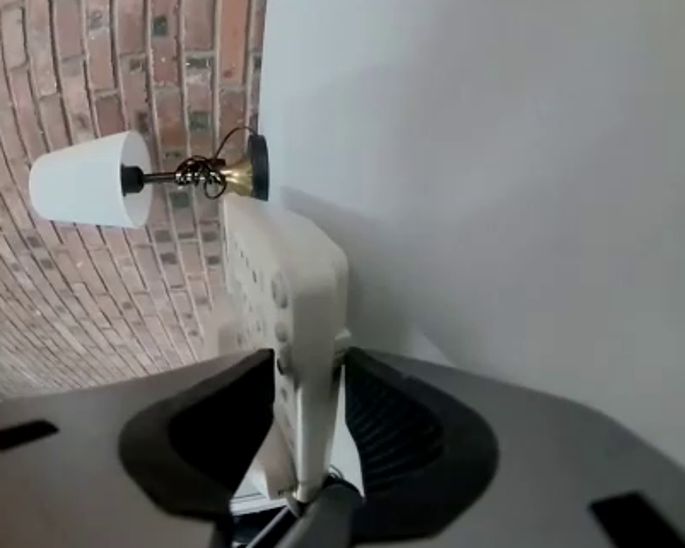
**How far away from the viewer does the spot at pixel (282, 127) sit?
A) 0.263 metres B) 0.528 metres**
A) 0.263 metres

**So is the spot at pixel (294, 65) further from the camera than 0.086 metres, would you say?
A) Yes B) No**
A) Yes

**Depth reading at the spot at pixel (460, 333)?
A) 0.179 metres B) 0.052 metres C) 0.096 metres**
C) 0.096 metres

